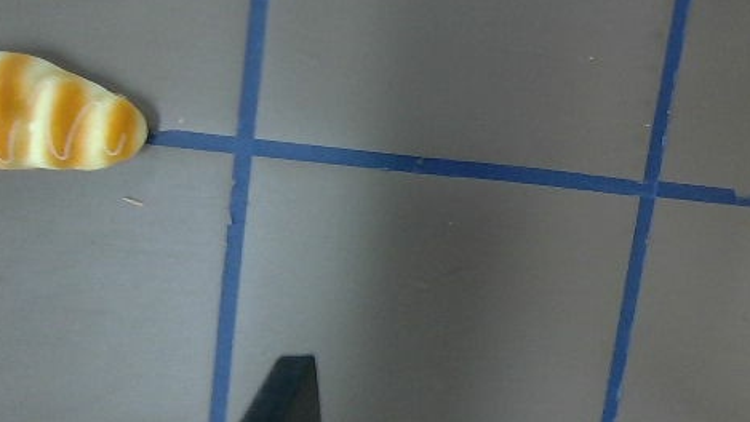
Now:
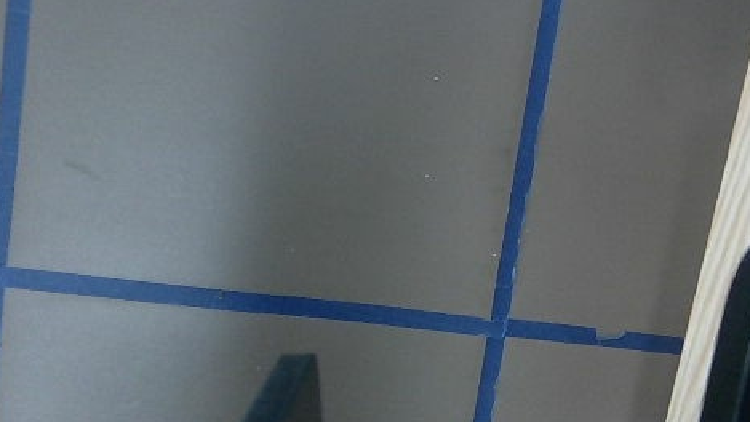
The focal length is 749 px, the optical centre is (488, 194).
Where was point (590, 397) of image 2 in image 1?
[729, 251]
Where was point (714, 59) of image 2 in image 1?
out of view
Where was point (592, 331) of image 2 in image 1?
[731, 192]
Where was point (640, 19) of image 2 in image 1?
out of view
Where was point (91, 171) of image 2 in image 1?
[317, 58]
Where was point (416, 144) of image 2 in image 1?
[581, 29]
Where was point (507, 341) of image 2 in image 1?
[657, 200]
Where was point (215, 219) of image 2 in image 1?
[415, 97]
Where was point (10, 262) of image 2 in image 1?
[256, 135]
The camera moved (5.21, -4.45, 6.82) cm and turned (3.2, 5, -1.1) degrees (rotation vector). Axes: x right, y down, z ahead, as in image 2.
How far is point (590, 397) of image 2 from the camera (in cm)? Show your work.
Same point in image 1: (729, 251)
Lens distortion: small
Without the rotation = (729, 251) rotated by (-3.2, -5, 1.1) degrees = (658, 295)
Disparity in y = 295 - 397 = -102 px
Pixels from centre = 295 - 194 = 101 px
Depth = (focal length * move down - pixels from centre * move ahead) / disparity = (749 * (-4.45) - 101 * 6.82) / (-102) = (-3333.05 - 688.82) / (-102) = -4021.87 / (-102) = 39.4 cm
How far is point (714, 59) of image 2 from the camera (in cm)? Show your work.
Same point in image 1: out of view, so can't triangulate
Depth: about 38.7 cm
